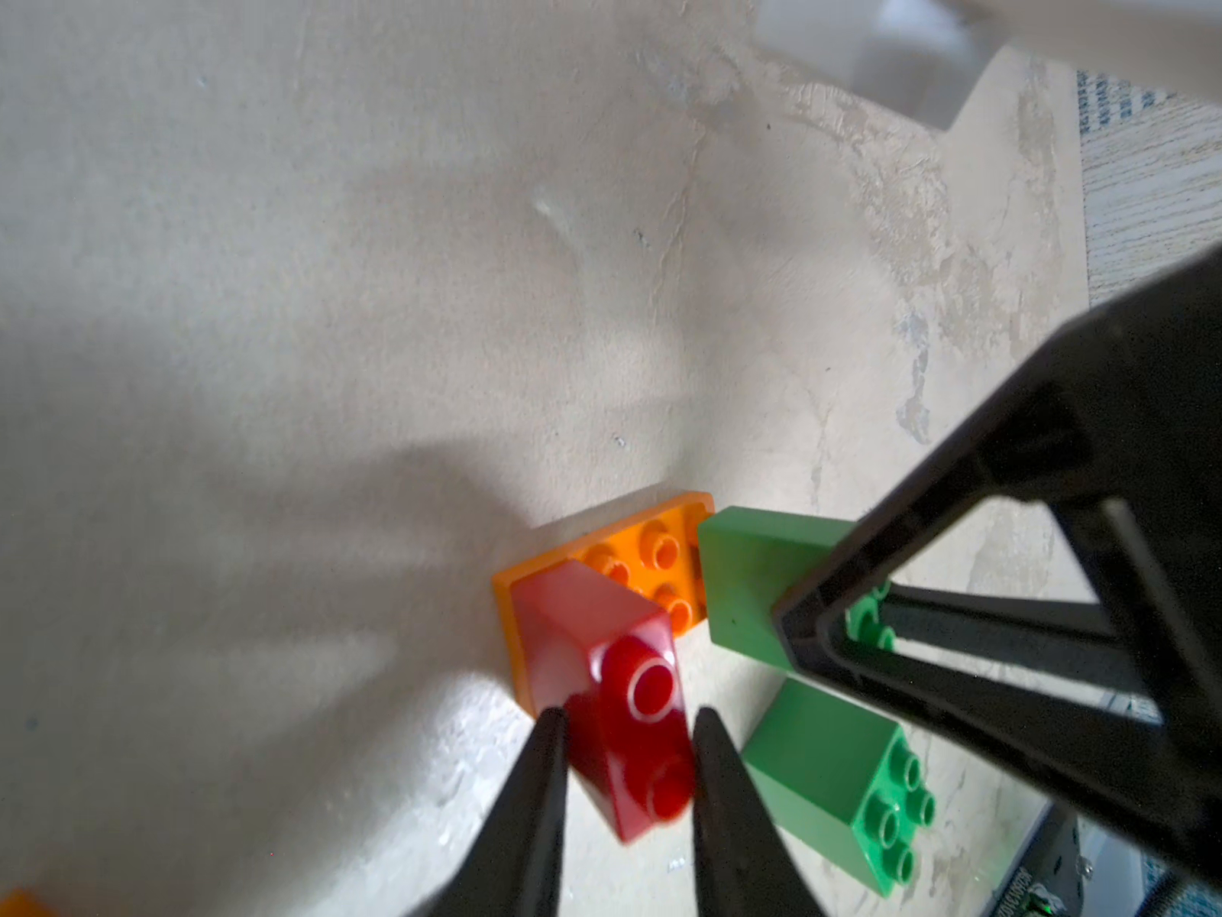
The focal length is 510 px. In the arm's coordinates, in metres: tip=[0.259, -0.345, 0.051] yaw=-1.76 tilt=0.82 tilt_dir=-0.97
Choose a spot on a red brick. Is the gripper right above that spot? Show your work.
Red brick: at (607, 675)
Going straight down, the gripper lands at: (634, 735)
Offset right in the image ~ -0.012 m
Offset up in the image ~ 0.015 m
Image right, in the arm's axes = (cos(yaw), sin(yaw)) = (cos(-1.76), sin(-1.76)) = (-0.188, -0.982)
Image up, in the arm's axes = (-sin(yaw), cos(yaw)) = (0.982, -0.188)
Move = offset right * image right + offset up * image up = -0.012 * (-0.188, -0.982) + 0.015 * (0.982, -0.188) = (0.017, 0.009) m
Goal = tip + move = (0.259, -0.345) + (0.017, 0.009) = (0.276, -0.336) m
Distance to move = sqrt(0.017**2 + 0.009**2) = 0.019 m
Lined up (within 0.02 m)? 0.019 < 0.02, so yes
